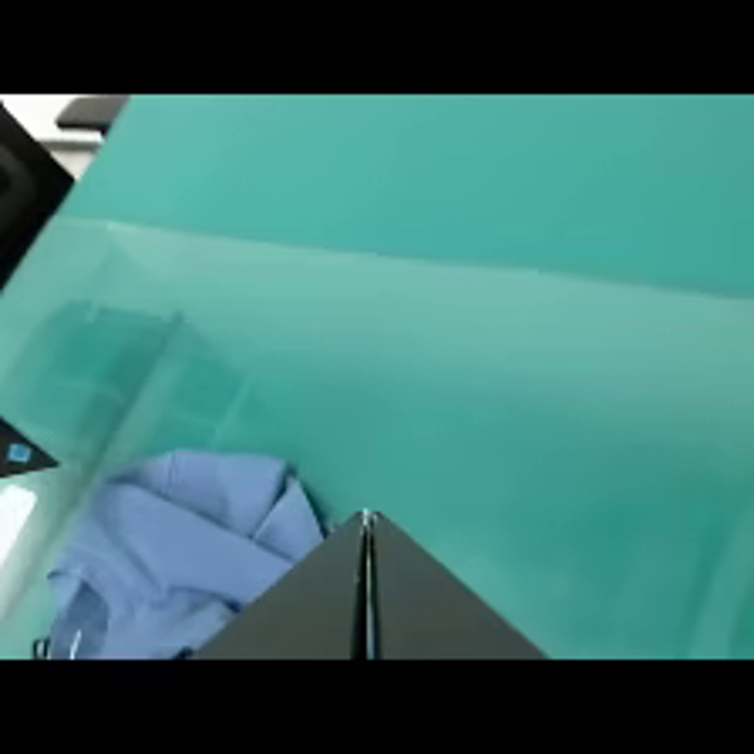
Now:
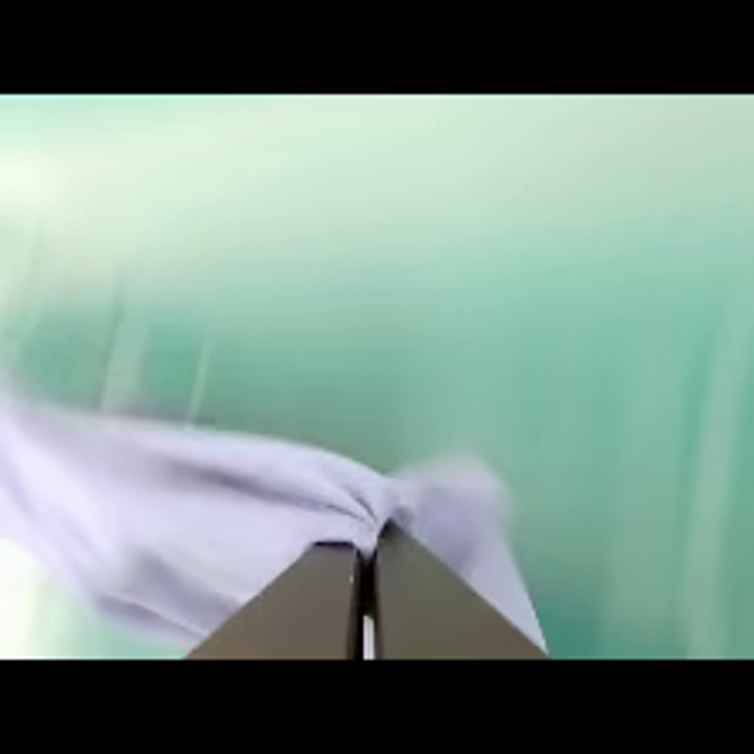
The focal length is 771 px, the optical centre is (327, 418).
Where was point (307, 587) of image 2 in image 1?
on the gripper
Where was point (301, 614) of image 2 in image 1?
on the gripper
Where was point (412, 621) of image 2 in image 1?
on the gripper
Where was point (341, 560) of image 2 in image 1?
on the gripper
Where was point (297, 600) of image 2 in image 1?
on the gripper
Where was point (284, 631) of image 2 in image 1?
on the gripper
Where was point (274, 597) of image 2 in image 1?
on the gripper
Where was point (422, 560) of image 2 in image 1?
on the gripper
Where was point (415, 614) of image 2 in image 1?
on the gripper
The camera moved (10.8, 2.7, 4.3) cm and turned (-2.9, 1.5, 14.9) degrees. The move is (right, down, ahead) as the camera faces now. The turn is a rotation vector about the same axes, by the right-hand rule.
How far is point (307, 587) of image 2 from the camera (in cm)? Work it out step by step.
Match in image 1: it moves with the camera, so can't triangulate
Estimated depth ≈ 12.6 cm
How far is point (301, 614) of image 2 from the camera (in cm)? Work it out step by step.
Match in image 1: it moves with the camera, so can't triangulate
Estimated depth ≈ 11.6 cm
